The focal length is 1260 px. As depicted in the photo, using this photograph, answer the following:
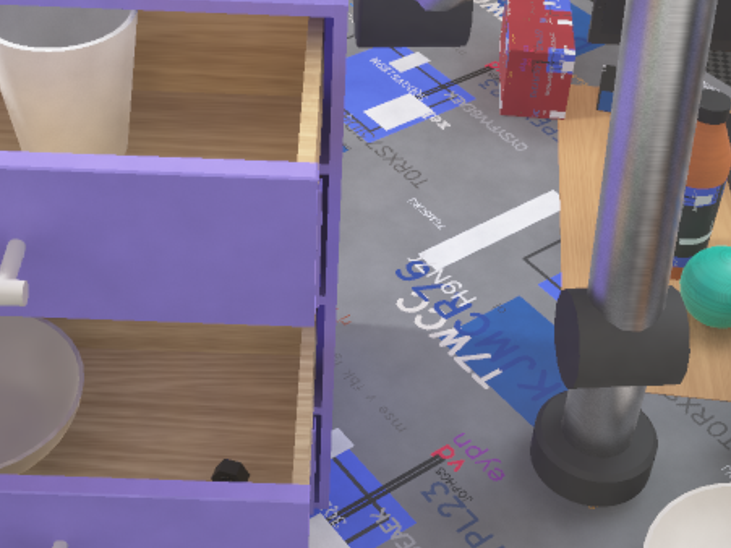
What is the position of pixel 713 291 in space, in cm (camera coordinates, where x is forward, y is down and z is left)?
(99.7, 1.3, -27.4)

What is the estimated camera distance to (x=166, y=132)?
2.279 ft

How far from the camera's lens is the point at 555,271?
108.3cm

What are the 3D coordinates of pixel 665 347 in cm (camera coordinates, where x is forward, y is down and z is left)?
(81.4, 4.7, -19.2)

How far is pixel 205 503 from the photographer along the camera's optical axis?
653mm

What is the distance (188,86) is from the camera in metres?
0.72

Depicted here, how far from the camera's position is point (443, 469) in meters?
0.92

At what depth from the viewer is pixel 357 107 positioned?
125.0cm

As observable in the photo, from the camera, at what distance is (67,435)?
0.79m

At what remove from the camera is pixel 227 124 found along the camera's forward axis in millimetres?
702
